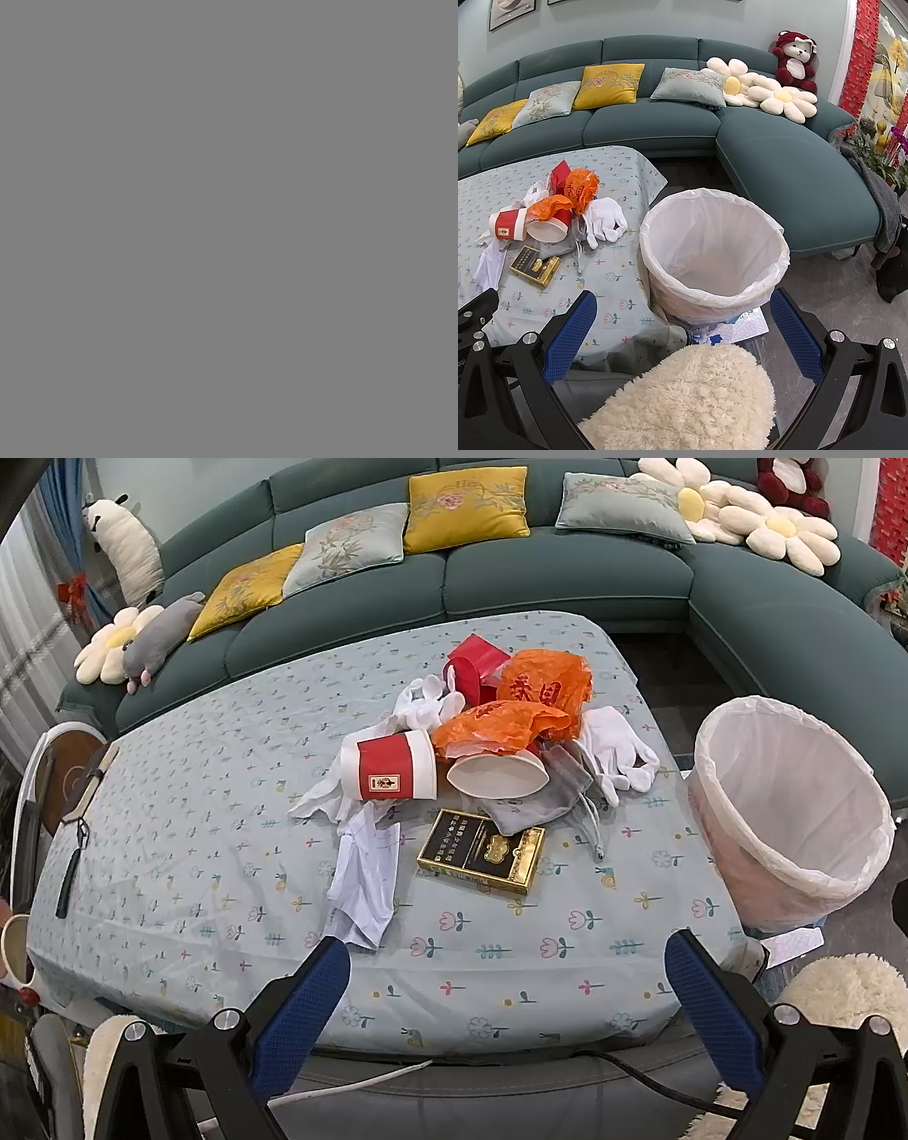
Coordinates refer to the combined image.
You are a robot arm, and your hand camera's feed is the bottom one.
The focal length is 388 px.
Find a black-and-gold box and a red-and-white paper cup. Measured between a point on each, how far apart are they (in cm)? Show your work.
Black-and-gold box: pixel (482, 850), depth ≈ 30.5 cm
Red-and-white paper cup: pixel (390, 774), depth ≈ 32.5 cm
Difference in the image plane ≈ 10.3 cm
Depth difference = 32.5 - 30.5 = 2.0 cm
Straight-line distance = sqrt(difference in the image plane^2 + depth difference^2) = sqrt(10.3^2 + 2.0^2) = 10.5 cm
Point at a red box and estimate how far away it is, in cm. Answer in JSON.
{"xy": [475, 664], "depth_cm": 41.3}
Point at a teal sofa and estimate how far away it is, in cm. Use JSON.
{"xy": [566, 571], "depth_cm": 84.7}
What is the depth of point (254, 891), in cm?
31.4
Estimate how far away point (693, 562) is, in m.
0.85
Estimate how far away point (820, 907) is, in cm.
25.2
